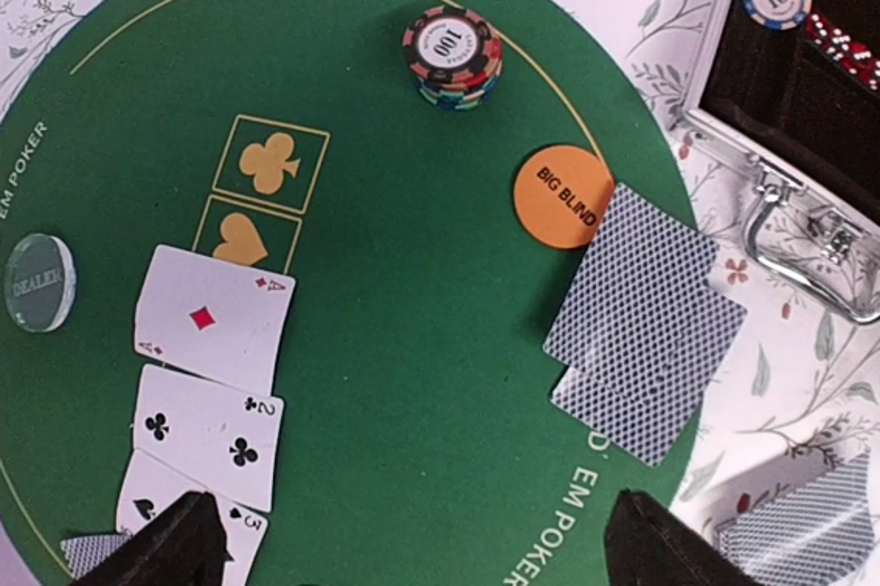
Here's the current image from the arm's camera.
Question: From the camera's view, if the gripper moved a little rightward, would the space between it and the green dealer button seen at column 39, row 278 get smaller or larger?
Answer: larger

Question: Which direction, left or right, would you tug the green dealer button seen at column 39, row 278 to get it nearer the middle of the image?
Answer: right

